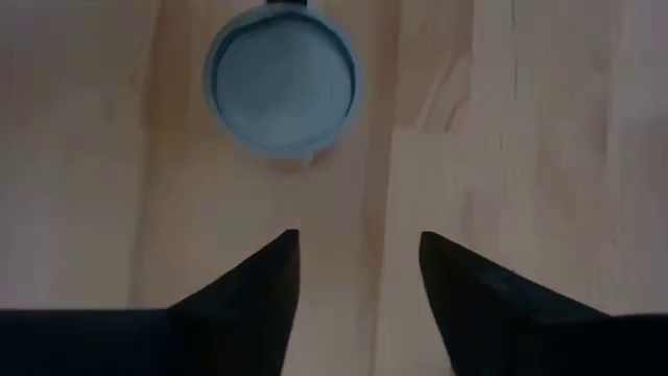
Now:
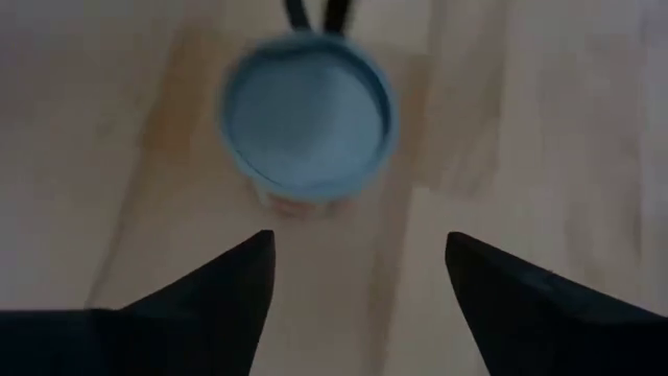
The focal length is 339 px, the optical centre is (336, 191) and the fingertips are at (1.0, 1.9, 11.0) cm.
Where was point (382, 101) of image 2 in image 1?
[347, 59]
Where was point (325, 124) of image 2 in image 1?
[298, 87]
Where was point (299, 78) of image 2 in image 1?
[270, 47]
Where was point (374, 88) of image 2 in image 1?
[337, 46]
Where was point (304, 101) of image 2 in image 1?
[277, 68]
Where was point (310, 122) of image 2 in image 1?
[285, 87]
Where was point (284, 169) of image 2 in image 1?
[268, 133]
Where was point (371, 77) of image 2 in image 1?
[333, 37]
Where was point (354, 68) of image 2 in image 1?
[317, 30]
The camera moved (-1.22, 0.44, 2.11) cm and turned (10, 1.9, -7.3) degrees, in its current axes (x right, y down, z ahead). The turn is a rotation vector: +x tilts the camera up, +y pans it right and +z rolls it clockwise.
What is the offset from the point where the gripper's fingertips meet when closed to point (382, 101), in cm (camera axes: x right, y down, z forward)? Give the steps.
Same point in image 1: (347, 59)
Lens distortion: small
Without the rotation = (347, 59) rotated by (-10, -1.9, 7.3) degrees = (348, 125)
Parallax in x = 348 - 382 = -34 px
Pixels from centre = 348 - 336 = 12 px
Depth = (focal length · move right - pixels from centre · move ahead) / parallax = (339 · (-1.22) - 12 · 2.11) / (-34) = (-413.58 - 25.32) / (-34) = -438.9 / (-34) = 12.9 cm
Right of the camera = (x - centre x) · depth / focal length = (382 - 336) · 12.9 / 339 = 1.8 cm
Down from the camera = (y - centre y) · depth / focal length = (101 - 191) · 12.9 / 339 = -3.4 cm
From the fingertips = (right, down, depth) - fingertips = (1.8, -3.4, 12.9) - (1.0, 1.9, 11.0) = (0.8, -5.3, 1.9) cm
If I closed now, would that point be between the fingertips? no
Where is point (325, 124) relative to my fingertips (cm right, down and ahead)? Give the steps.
Same point in image 1: (298, 87)
Lens distortion: small
Without the rotation = (298, 87) rotated by (-10, -1.9, 7.3) degrees = (298, 144)
Parallax in x = 298 - 325 = -27 px
Pixels from centre = 298 - 336 = -38 px
Depth = (focal length · move right - pixels from centre · move ahead) / parallax = (339 · (-1.22) - (-38) · 2.11) / (-27) = (-413.58 - (-80.18)) / (-27) = -333.4 / (-27) = 12.3 cm
Right of the camera = (x - centre x) · depth / focal length = (325 - 336) · 12.3 / 339 = -0.4 cm
Down from the camera = (y - centre y) · depth / focal length = (124 - 191) · 12.3 / 339 = -2.4 cm
From the fingertips = (right, down, depth) - fingertips = (-0.4, -2.4, 12.3) - (1.0, 1.9, 11.0) = (-1.4, -4.3, 1.3) cm
If I closed now, would that point be between the fingertips? no
